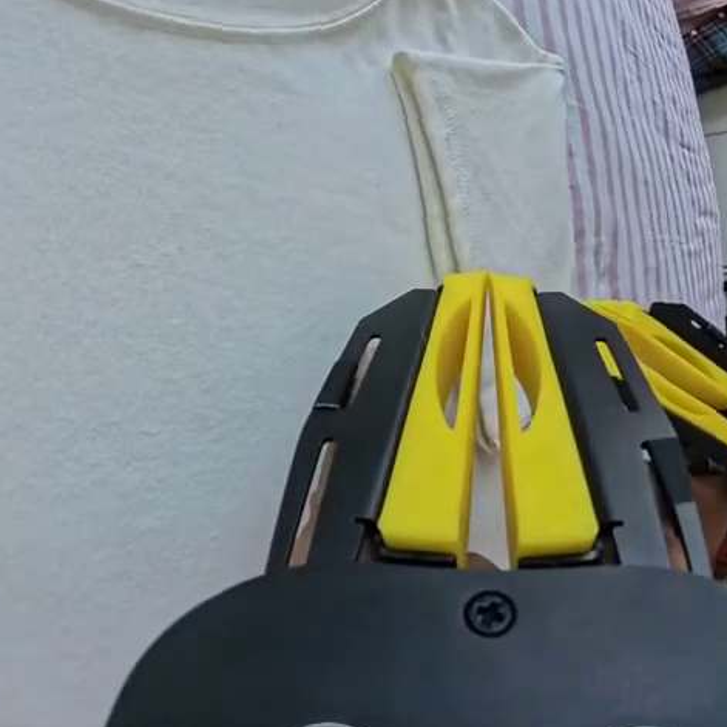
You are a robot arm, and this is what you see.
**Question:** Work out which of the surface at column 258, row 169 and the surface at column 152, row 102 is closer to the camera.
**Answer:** Closer: the surface at column 152, row 102

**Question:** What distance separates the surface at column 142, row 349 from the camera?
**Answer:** Close to 162 millimetres.

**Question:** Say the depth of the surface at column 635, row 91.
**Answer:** Approximately 496 millimetres.

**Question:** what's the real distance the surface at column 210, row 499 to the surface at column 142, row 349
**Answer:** Roughly 66 millimetres.

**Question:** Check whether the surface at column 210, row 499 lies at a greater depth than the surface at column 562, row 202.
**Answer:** no

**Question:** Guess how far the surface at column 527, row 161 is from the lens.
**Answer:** The depth is 289 millimetres.

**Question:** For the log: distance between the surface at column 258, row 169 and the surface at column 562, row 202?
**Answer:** Close to 250 millimetres.

